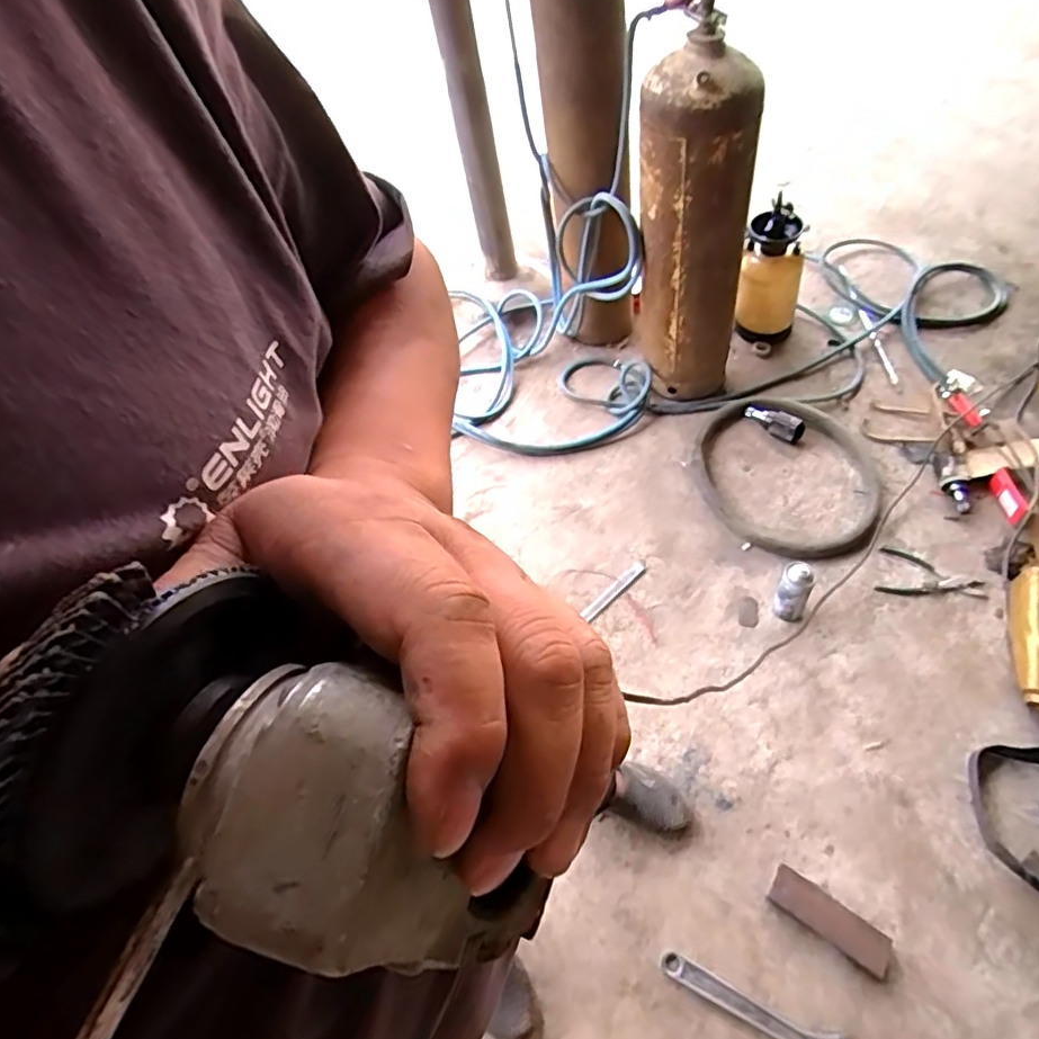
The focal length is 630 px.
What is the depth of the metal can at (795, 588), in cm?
143.4
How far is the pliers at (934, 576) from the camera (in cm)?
153.1
